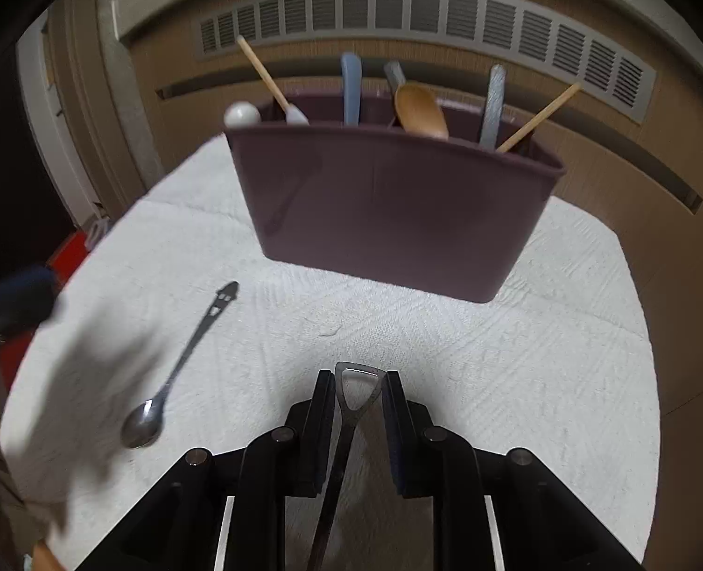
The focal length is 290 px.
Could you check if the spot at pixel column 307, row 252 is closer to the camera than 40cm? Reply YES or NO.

YES

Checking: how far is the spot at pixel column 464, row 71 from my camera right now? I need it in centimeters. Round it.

23cm

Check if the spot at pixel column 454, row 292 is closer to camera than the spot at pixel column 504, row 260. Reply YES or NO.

NO

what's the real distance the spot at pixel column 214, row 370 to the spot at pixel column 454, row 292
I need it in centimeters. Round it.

16cm

